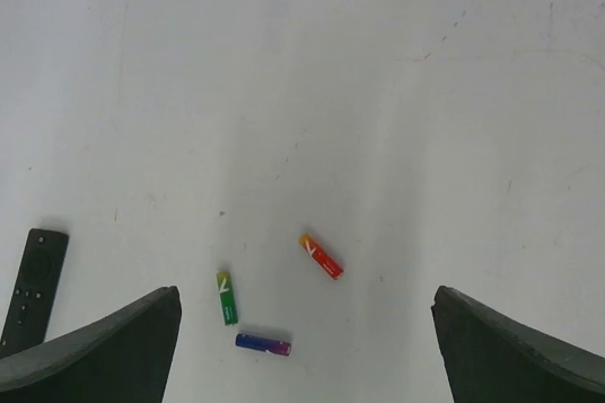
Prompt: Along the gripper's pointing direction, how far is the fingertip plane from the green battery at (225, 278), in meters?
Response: around 0.124m

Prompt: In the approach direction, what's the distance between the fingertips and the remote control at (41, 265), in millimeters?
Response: around 154mm

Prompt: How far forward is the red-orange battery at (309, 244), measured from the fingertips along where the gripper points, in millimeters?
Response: around 136mm

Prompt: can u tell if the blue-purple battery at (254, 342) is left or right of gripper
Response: left

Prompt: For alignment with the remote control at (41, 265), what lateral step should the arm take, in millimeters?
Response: left by 240mm

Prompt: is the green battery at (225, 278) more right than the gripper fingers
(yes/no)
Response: no

